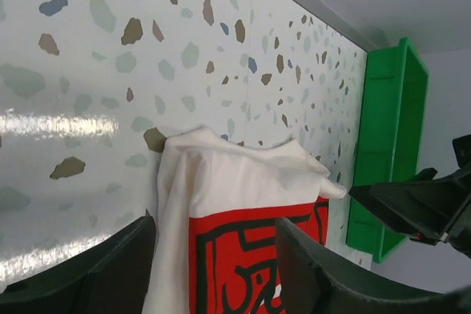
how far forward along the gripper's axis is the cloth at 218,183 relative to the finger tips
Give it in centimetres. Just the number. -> 6.4
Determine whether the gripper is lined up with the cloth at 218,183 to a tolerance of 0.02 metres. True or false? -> false
